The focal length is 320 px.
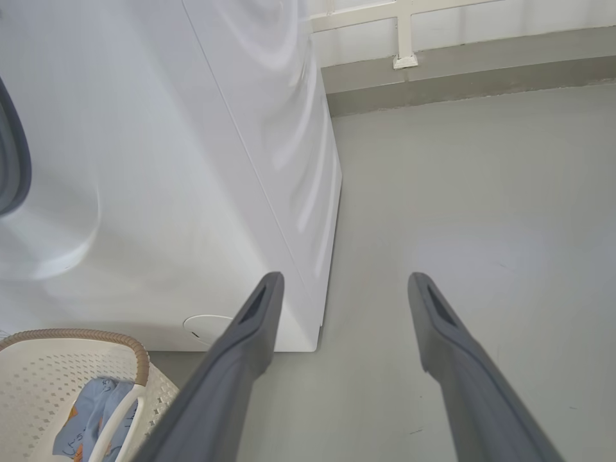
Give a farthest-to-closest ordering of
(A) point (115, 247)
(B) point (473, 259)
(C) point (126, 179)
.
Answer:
(B) point (473, 259) > (A) point (115, 247) > (C) point (126, 179)

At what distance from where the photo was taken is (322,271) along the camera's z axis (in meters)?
0.47

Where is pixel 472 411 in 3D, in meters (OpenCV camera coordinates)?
(0.032, 0.036, 0.059)

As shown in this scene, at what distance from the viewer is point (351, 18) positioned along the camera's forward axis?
0.82m

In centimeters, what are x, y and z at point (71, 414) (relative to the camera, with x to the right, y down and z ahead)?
(-33.2, 25.8, 45.7)

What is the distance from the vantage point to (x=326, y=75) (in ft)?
3.20

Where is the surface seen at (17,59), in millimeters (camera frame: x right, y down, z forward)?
(-174, -103, 193)

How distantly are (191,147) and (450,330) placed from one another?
18.1 cm

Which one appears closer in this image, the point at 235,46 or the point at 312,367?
the point at 235,46

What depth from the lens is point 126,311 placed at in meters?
0.40

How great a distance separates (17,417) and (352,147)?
769 mm

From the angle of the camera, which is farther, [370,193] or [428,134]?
[428,134]

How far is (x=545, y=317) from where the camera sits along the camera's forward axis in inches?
15.20

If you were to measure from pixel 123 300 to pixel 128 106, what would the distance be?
266 millimetres

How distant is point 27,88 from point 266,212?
18.1 cm

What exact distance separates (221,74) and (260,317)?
0.667 feet

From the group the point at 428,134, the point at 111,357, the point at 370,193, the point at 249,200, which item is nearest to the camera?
the point at 249,200

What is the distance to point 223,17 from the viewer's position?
23.4 cm

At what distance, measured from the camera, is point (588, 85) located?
737mm

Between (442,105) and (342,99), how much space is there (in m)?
0.28

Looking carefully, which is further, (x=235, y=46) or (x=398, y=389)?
(x=398, y=389)

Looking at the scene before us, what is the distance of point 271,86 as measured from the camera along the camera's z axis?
0.32 meters

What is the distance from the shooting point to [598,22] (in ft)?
2.68
